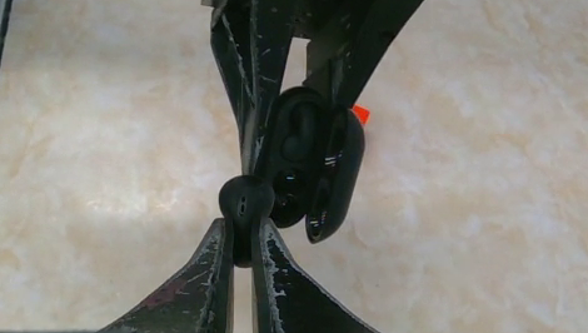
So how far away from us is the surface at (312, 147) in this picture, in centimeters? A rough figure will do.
Roughly 24 centimeters from the viewpoint.
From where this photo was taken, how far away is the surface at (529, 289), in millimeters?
About 467 millimeters.
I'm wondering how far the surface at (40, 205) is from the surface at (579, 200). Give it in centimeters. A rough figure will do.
Somewhere around 48 centimeters.
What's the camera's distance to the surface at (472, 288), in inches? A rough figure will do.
The surface at (472, 288) sits about 18 inches away.
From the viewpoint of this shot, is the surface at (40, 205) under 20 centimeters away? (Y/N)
N
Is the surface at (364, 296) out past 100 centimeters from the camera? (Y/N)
N
